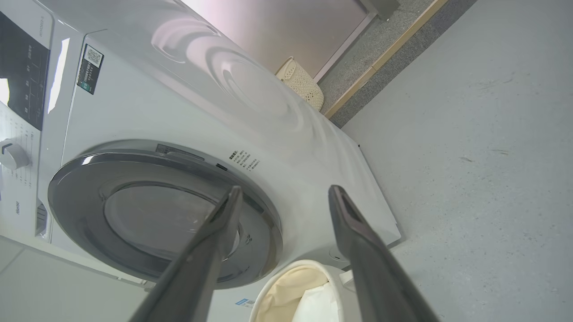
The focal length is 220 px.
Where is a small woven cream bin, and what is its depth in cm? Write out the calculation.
Pixel: (291, 74)
Edge pixels: (283, 64), (322, 104)
Span in the image = sqrt((322 - 283)^2 + (104 - 64)^2) = 56 px
Actual span: about 26.4 cm
Distance from the camera = focal length * actual span / span in the image = 220 * 26.4 / 56 = 103.7 cm
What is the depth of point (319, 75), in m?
1.28
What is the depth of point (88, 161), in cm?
34.3
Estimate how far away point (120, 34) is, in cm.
31.3
